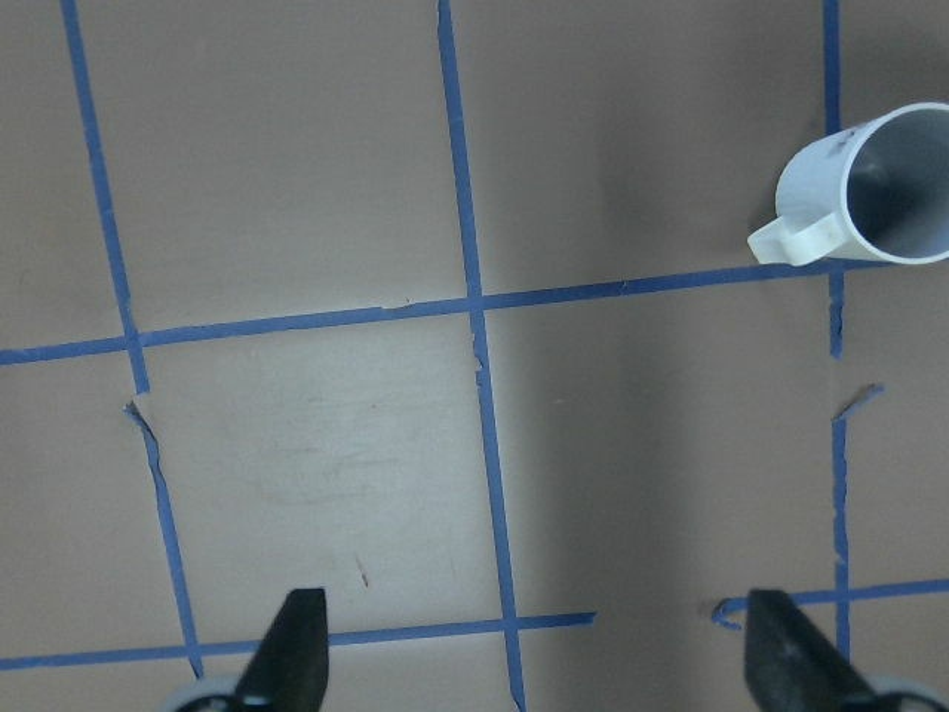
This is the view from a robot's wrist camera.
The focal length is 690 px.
(1) relative position of the cup wrt fingertips in gripper coords
Use cm.
Solution: 23.6 right, 13.1 up and 30.4 forward
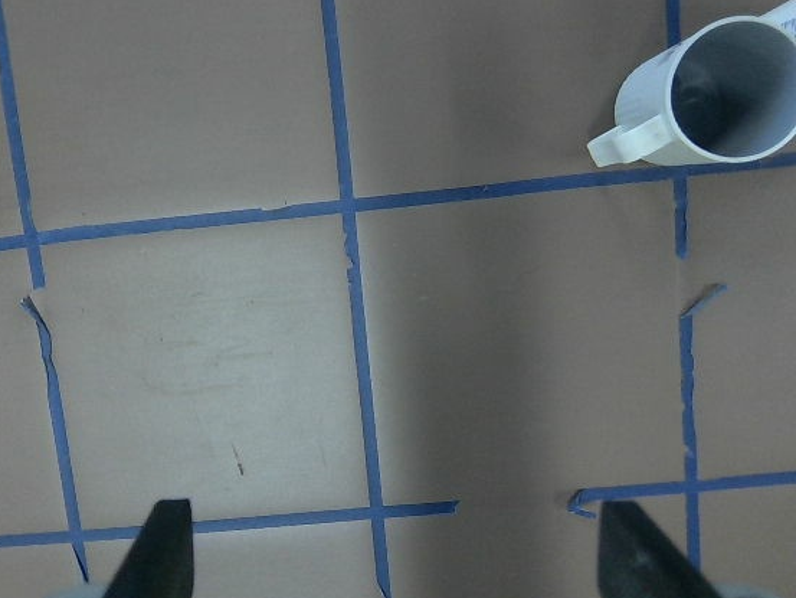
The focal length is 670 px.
(2) relative position of the cup wrt fingertips in gripper coords
Use cm.
Solution: 25.0 right, 14.6 up and 33.1 forward
